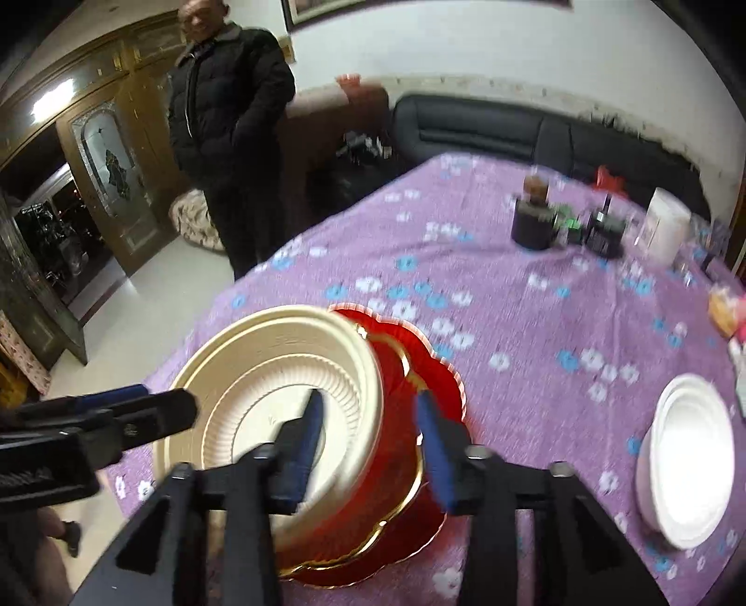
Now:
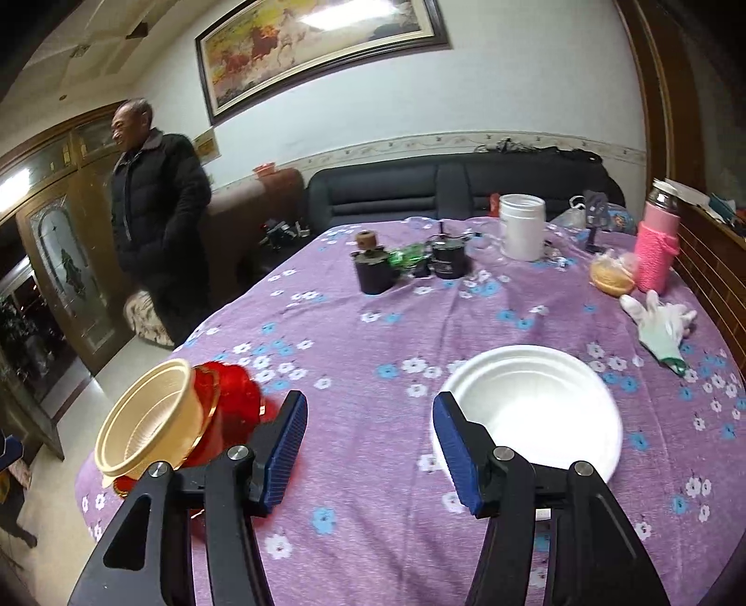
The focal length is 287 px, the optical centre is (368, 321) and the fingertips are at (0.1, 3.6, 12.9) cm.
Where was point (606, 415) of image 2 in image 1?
out of view
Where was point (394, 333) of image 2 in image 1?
[566, 311]
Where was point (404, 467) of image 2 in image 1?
[590, 485]
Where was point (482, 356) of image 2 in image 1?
[676, 382]
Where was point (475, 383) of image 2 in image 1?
[669, 410]
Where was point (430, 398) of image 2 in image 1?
[609, 405]
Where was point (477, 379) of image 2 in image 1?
[671, 406]
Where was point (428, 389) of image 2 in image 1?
[607, 394]
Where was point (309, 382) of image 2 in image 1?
[480, 355]
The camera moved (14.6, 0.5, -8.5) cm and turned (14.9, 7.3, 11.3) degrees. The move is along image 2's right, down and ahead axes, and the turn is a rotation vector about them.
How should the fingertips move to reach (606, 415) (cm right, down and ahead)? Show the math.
In image 1: out of view, so can't triangulate
Depth ≈ 14.9 cm
Right of the camera ≈ 17.7 cm
Down from the camera ≈ 7.0 cm
Offset = (right, down, depth) − fingertips = (17.7, 7.0, 14.9) − (0.1, 3.6, 12.9) = (17.6, 3.4, 2.0) cm
Between the fingers? no
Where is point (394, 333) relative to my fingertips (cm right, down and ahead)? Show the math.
In image 1: (566, 311)
Lens distortion: too large to triangulate
Depth ≈ 36.1 cm
Right of the camera = (x − centre x) × depth ÷ focal length = (394 − 368) × 36.1 ÷ 287 = 3.3 cm
Down from the camera = (y − centre y) × depth ÷ focal length = (333 − 321) × 36.1 ÷ 287 = 1.5 cm
Offset = (right, down, depth) − fingertips = (3.3, 1.5, 36.1) − (0.1, 3.6, 12.9) = (3.2, -2.1, 23.2) cm
Between the fingers? no
